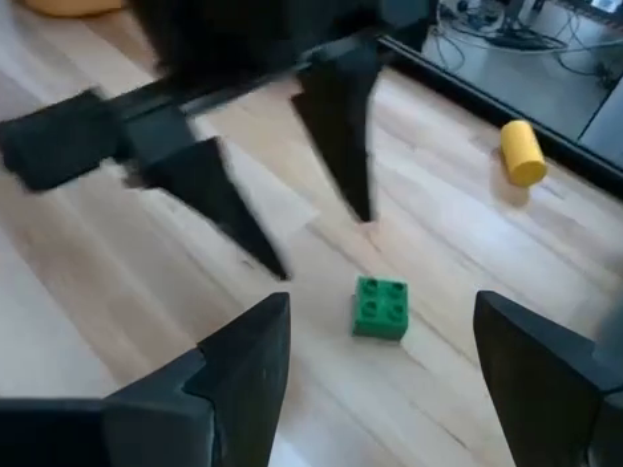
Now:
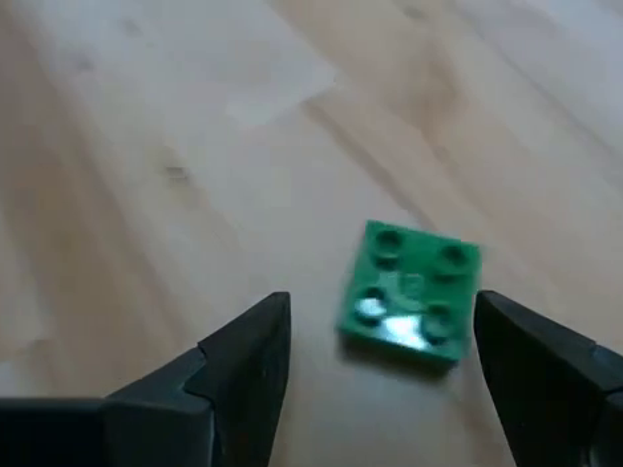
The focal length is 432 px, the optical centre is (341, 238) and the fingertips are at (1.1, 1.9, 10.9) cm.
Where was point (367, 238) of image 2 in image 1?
[360, 282]
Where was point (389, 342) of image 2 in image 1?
[381, 324]
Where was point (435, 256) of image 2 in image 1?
[390, 287]
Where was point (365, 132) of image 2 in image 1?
[339, 239]
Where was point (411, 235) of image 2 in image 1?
[379, 281]
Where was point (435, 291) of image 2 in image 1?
[392, 300]
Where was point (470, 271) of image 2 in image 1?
[404, 292]
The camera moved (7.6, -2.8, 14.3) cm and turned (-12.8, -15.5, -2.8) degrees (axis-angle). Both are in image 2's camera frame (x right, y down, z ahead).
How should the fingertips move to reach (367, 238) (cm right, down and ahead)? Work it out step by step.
Match in image 1: (360, 282)
Lens distortion: small
With the camera's turn undone = (360, 282) rotated by (12.8, 15.5, 2.8) degrees = (482, 188)
Parallax in x = 482 - 367 = 115 px
Pixels from centre = 482 - 341 = 141 px
Depth = (focal length * move right - pixels from centre * move ahead) / parallax = (432 * 7.6 - 141 * 14.3) / 115 = (3283.2 - 2016.3) / 115 = 1266.9 / 115 = 11.0 cm
Right of the camera = (x - centre x) * depth / focal length = (367 - 341) * 11.0 / 432 = 0.7 cm
Down from the camera = (y - centre y) * depth / focal length = (238 - 238) * 11.0 / 432 = 0.0 cm
Offset = (right, down, depth) - fingertips = (0.7, 0.0, 11.0) - (1.1, 1.9, 10.9) = (-0.4, -1.9, 0.1) cm
Between the fingers? maybe
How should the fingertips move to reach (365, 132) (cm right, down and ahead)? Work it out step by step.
Match in image 1: (339, 239)
Lens distortion: small
With the camera's turn undone = (339, 239) rotated by (12.8, 15.5, 2.8) degrees = (463, 141)
Parallax in x = 463 - 365 = 98 px
Pixels from centre = 463 - 341 = 122 px
Depth = (focal length * move right - pixels from centre * move ahead) / parallax = (432 * 7.6 - 122 * 14.3) / 98 = (3283.2 - 1744.6) / 98 = 1538.6 / 98 = 15.7 cm
Right of the camera = (x - centre x) * depth / focal length = (365 - 341) * 15.7 / 432 = 0.9 cm
Down from the camera = (y - centre y) * depth / focal length = (132 - 238) * 15.7 / 432 = -3.9 cm
Offset = (right, down, depth) - fingertips = (0.9, -3.9, 15.7) - (1.1, 1.9, 10.9) = (-0.2, -5.8, 4.8) cm
Between the fingers? no
